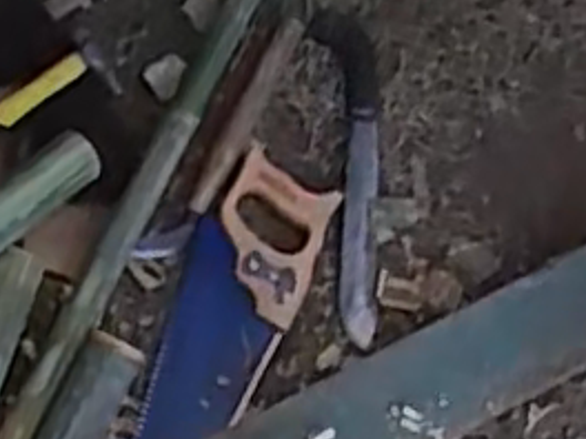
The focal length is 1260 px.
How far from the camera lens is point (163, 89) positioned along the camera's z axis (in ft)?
4.779

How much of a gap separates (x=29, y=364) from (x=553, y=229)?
59.5 cm

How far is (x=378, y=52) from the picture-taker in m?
1.470

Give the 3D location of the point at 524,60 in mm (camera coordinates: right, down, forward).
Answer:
(260, -178, 1453)

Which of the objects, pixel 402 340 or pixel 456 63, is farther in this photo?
pixel 456 63

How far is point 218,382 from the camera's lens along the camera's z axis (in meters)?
1.334

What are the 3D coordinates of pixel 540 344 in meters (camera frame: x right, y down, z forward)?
(0.245, 0.125, 1.271)

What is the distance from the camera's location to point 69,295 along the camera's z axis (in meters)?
1.352

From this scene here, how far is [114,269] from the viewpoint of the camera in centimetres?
136.9

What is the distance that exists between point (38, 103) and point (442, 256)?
1.583ft

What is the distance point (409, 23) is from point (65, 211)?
1.476ft

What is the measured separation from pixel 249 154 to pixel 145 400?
300 mm

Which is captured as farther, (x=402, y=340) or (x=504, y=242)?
(x=504, y=242)

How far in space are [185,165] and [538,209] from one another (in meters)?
0.398

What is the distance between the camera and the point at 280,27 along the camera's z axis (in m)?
1.454

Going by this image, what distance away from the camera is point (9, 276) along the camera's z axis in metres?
1.340

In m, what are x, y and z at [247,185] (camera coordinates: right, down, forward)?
(-0.051, -0.038, 1.403)

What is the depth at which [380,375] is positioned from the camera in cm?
126.7

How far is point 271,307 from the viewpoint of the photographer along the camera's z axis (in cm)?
136.5

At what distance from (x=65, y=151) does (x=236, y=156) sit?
0.204 meters
